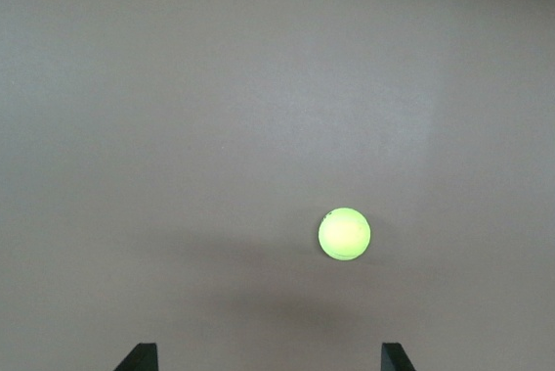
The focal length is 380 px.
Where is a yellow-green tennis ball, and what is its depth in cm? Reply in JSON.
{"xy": [345, 229], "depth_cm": 46.5}
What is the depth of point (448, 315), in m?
0.51
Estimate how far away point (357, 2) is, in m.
0.48
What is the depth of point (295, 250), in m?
0.52
